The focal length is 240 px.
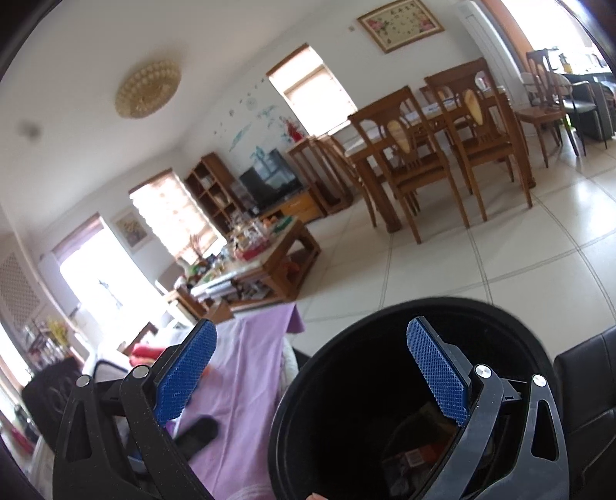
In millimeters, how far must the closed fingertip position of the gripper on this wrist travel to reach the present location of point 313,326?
1651

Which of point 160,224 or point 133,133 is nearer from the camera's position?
point 133,133

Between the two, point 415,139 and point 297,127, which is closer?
point 415,139

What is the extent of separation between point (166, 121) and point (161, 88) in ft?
5.281

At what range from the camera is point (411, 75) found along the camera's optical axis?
95.25 inches

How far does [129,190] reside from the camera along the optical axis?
138.77 inches

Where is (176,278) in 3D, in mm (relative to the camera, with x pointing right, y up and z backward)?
(-2308, -348, -3745)

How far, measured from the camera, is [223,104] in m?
3.618

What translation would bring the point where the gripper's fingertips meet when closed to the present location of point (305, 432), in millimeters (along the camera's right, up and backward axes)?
(-4, -196, -129)

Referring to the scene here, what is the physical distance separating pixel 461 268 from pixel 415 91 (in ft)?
9.295

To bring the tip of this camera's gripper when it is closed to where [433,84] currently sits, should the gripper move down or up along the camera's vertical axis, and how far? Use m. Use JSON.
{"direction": "up", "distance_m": 1.067}

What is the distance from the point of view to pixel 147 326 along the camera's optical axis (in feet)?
9.033

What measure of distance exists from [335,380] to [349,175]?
2.147 meters

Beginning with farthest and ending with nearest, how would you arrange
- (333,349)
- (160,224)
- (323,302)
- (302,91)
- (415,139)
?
(160,224)
(302,91)
(323,302)
(415,139)
(333,349)

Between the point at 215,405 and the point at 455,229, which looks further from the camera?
the point at 455,229

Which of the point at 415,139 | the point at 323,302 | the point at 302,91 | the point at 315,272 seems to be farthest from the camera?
the point at 302,91

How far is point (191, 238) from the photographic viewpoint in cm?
412.5

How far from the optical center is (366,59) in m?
2.494

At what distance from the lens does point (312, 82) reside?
301.6 cm

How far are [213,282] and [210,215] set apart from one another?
2791 mm

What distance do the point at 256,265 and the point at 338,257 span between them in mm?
825

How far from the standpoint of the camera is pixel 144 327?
2.717 meters

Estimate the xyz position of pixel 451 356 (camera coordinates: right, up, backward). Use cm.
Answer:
(6.0, -4.1, -8.1)

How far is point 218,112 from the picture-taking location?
3747 millimetres

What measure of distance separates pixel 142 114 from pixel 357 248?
3.028 m

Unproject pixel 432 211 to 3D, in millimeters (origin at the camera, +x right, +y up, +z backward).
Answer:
(1173, 442, -1989)

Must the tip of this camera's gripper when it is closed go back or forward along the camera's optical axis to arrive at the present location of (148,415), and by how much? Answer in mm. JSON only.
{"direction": "back", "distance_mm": 81}
